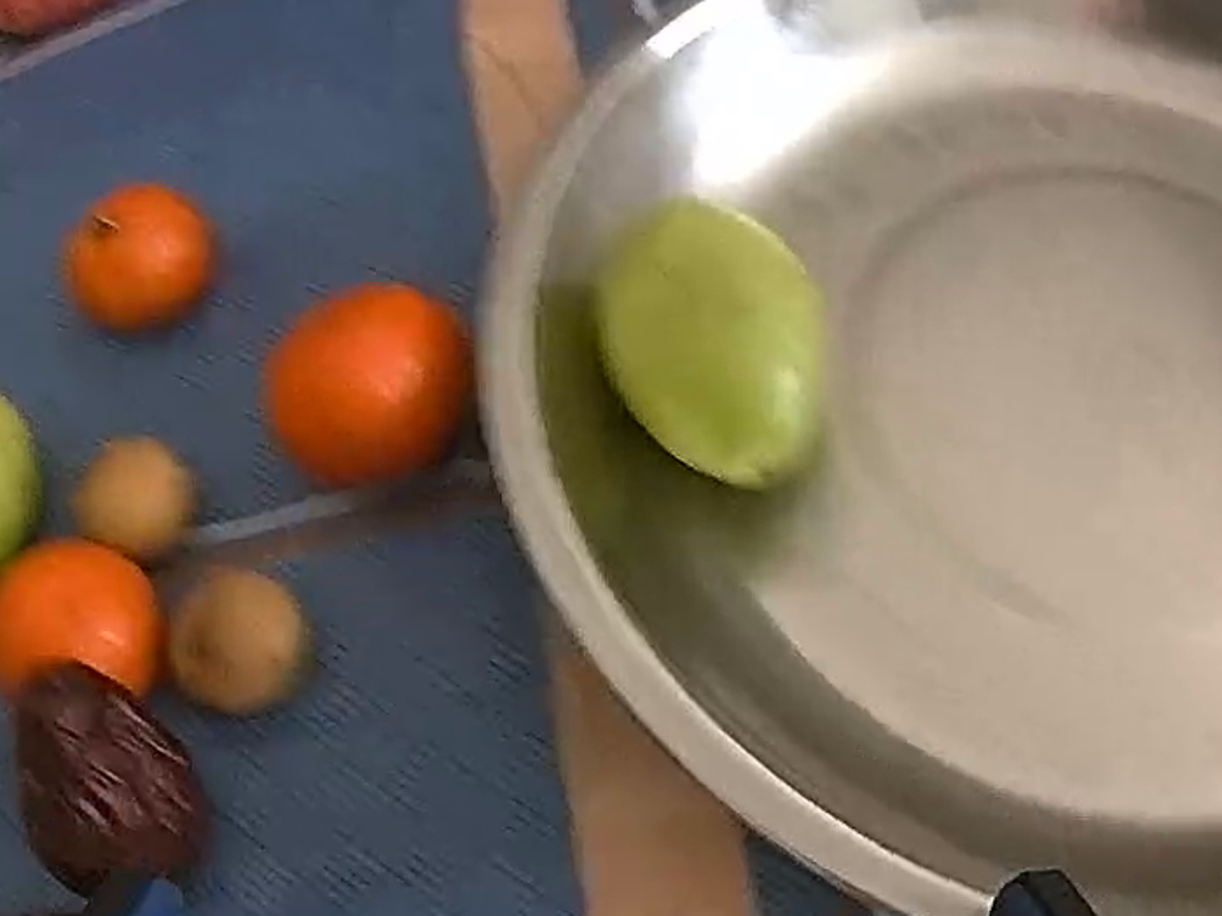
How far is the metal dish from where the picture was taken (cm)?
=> 16.9 cm
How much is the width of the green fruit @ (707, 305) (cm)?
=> 3.8 cm
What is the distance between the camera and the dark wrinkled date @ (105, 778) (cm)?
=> 16.1 cm
